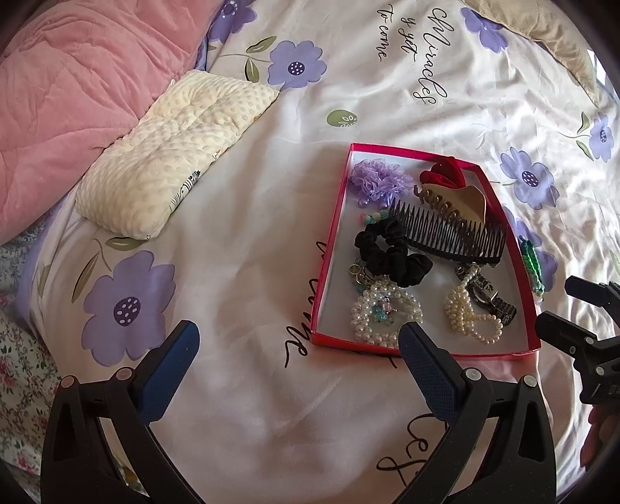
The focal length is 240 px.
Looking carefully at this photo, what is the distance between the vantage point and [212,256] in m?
0.24

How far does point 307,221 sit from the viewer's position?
0.26m

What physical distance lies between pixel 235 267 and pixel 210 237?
0.186 feet

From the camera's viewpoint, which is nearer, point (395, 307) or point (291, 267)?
point (395, 307)

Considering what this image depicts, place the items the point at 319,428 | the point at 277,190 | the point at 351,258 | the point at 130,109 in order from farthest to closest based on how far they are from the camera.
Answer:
the point at 130,109, the point at 277,190, the point at 351,258, the point at 319,428

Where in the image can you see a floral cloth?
(23,380)

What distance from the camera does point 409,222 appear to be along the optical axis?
0.23 meters

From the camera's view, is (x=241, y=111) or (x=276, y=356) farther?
(x=241, y=111)

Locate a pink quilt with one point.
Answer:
(66, 97)

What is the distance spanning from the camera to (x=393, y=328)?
0.17m

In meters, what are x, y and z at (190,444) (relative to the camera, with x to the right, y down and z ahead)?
(-0.083, 0.144, 0.125)

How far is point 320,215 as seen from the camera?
0.877ft

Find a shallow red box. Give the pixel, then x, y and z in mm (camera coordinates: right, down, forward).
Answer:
(331, 240), at (30, -13, 221)

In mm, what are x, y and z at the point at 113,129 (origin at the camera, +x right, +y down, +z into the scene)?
(-349, -236, 301)

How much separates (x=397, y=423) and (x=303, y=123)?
45.6 cm

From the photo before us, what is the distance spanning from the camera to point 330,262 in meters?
0.22

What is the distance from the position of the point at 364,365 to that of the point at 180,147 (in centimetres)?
36.3

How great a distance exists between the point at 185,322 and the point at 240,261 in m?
0.14

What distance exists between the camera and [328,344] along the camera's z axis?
0.537ft

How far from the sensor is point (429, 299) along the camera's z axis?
0.619 feet

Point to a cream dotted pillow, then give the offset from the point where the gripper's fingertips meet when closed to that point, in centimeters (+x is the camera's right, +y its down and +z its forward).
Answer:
(171, 155), offset (-18.3, -17.6, 15.5)
